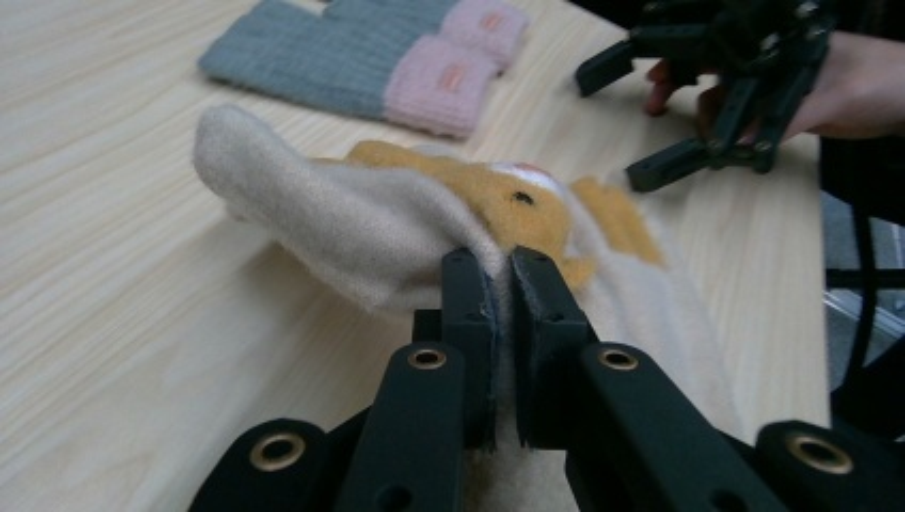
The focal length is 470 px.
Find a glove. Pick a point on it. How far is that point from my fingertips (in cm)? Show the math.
Where the fingertips would meet: pixel (492, 287), depth ≈ 11.4 cm
Glove: pixel (400, 77), depth ≈ 27.1 cm
Forward = object depth - fingertip depth = 27.1 - 11.4 = 15.7 cm
Right of the fingertips ≈ -4.0 cm
Down from the fingertips ≈ -11.2 cm
Total distance = sqrt(forward^2 + right^2 + down^2) = sqrt(15.7^2 + (-4.0)^2 + (-11.2)^2) = 19.7 cm
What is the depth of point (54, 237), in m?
0.182
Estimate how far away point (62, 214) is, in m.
0.188
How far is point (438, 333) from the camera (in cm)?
9.1
